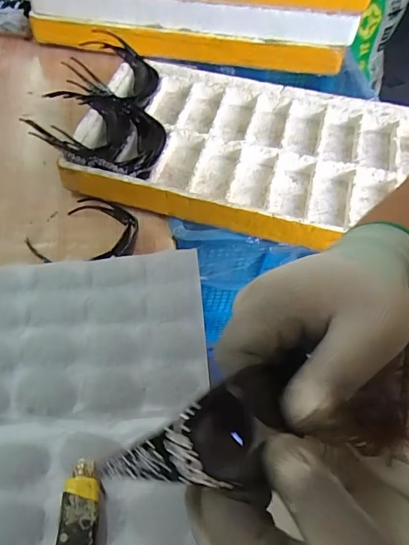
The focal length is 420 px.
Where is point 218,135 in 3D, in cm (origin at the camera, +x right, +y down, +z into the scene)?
(2.3, -25.9, 84.2)

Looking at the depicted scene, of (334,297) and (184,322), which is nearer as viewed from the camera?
(334,297)

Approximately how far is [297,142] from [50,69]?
615 mm

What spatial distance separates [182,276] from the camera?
50.4 cm

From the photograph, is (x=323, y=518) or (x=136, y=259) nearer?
(x=323, y=518)

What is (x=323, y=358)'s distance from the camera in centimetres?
20.5

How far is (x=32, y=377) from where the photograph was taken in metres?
0.432

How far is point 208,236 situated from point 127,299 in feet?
0.849

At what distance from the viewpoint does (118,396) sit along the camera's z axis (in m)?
0.439

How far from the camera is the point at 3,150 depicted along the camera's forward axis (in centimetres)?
79.8

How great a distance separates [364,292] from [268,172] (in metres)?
0.612

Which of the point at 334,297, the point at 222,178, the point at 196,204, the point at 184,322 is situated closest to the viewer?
the point at 334,297

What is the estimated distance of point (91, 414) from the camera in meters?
0.424

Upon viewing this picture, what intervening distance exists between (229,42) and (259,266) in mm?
530

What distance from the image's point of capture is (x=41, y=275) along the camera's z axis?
0.504m

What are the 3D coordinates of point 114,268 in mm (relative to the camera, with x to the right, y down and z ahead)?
(-111, -4, 512)

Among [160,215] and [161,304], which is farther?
[160,215]

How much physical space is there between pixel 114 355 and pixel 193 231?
31.4cm

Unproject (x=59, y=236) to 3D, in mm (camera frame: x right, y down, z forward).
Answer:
(-241, -59, 690)

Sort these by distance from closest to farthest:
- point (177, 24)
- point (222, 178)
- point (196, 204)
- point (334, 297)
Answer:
point (334, 297), point (196, 204), point (222, 178), point (177, 24)

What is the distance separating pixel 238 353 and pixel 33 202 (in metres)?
0.636

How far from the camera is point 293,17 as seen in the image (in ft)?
3.139

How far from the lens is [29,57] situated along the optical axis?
1012 mm
